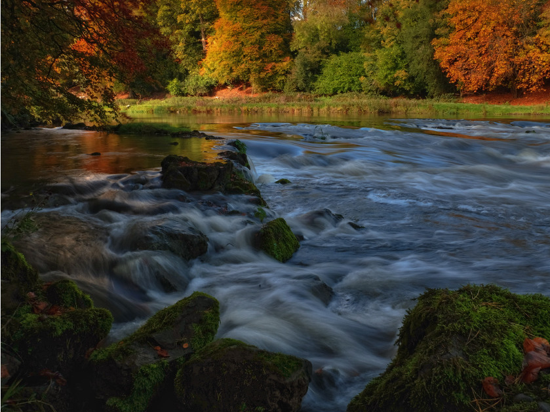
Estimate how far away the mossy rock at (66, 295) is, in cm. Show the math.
Edge pixels: (45, 296), (91, 299)
Real span ≈ 32.4 cm
Span in pixels = √((91 − 45)² + (299 − 296)²) = 46 px
Focal length ≈ 460 px
Distance from the camera = focal length × real span ÷ span in pixels = 460 × 32.4 ÷ 46 = 324.0 cm
